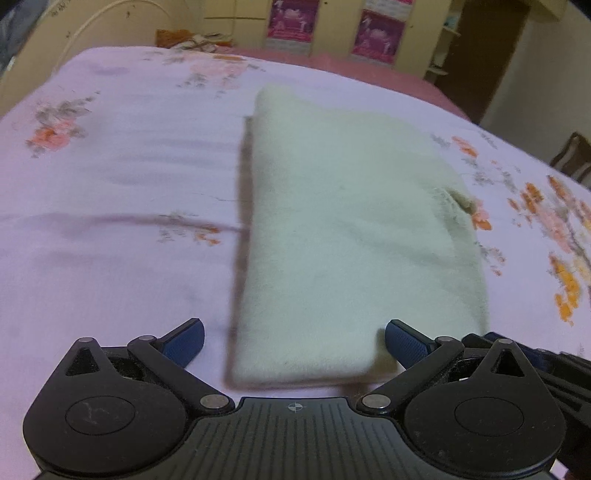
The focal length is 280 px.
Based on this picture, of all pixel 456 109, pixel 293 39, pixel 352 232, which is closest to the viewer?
pixel 352 232

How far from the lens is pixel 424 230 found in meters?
0.185

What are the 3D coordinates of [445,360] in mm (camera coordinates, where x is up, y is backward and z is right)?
(-34, -77, 49)

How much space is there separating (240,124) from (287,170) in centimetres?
12.9

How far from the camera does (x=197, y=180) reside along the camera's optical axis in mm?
205

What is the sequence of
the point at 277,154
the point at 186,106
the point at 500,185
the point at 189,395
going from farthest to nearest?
1. the point at 500,185
2. the point at 186,106
3. the point at 277,154
4. the point at 189,395

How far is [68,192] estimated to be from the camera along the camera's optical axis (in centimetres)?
17.1

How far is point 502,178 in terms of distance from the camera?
1.118 feet

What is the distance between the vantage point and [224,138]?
244mm

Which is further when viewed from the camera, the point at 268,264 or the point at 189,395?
the point at 268,264

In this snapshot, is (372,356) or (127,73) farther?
(127,73)

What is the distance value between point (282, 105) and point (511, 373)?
0.861 feet

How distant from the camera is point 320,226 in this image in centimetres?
16.2

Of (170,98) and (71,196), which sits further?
(170,98)

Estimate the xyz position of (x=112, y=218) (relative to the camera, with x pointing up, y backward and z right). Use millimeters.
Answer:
(27, -168, -134)

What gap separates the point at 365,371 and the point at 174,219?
154 mm

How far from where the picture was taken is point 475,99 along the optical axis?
95.49 inches

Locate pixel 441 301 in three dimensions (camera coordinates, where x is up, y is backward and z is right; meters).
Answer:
(-0.031, -0.168, 0.098)

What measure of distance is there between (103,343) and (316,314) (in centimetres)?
12.0

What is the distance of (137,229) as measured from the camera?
168mm

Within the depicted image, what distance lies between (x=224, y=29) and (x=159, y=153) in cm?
244.9

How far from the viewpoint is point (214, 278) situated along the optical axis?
161mm

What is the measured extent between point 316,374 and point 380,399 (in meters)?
0.064
